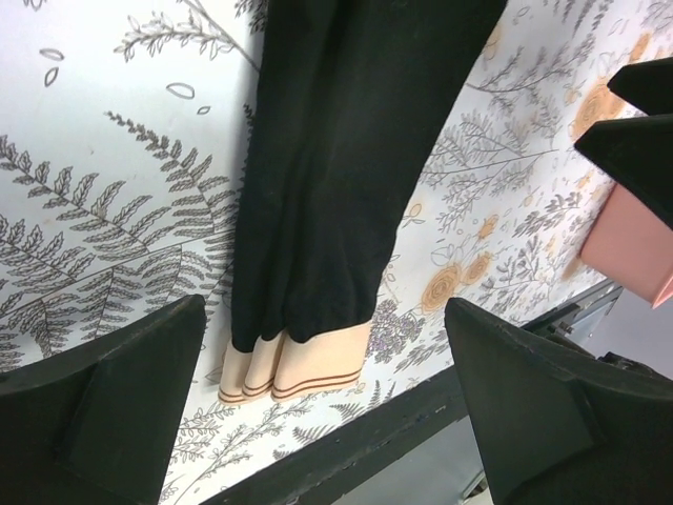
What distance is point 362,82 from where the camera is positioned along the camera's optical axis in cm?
13.5

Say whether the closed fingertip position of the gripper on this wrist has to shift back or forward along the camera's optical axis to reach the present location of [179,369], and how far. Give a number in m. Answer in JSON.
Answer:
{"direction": "back", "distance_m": 0.025}

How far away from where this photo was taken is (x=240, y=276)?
163 millimetres

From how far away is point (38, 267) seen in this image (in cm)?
12.7

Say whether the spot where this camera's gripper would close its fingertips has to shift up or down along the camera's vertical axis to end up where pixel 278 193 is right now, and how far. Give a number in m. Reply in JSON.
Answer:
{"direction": "up", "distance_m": 0.041}

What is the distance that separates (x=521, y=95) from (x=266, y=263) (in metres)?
0.183

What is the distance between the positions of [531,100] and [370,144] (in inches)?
5.72

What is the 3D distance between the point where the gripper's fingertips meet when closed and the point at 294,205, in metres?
0.038

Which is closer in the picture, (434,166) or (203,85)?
(203,85)

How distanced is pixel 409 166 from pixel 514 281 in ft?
0.800

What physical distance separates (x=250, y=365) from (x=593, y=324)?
2.385 ft

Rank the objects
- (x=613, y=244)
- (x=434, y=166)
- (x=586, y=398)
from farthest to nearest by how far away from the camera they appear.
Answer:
(x=613, y=244) > (x=434, y=166) > (x=586, y=398)

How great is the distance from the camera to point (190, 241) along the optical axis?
15.5 cm

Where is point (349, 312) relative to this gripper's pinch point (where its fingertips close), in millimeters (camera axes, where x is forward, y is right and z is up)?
(48, 12, -9)

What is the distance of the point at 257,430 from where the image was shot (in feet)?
0.808

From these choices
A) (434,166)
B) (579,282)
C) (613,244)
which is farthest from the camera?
(579,282)

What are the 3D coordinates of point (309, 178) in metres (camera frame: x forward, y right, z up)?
(0.146, -0.007, 0.028)

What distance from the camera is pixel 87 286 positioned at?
140 millimetres

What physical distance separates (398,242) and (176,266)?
12.6 cm

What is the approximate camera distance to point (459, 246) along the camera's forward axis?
11.14 inches

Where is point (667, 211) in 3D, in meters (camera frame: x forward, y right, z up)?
(0.151, 0.126, 0.016)

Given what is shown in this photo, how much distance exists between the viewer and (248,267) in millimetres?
162

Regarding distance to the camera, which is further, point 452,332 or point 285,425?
point 285,425

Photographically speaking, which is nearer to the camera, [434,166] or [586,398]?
[586,398]

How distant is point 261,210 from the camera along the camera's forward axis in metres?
0.152

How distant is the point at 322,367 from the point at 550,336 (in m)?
0.403

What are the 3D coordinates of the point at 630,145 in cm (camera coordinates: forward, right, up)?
(15.0, 11.1, 4.1)
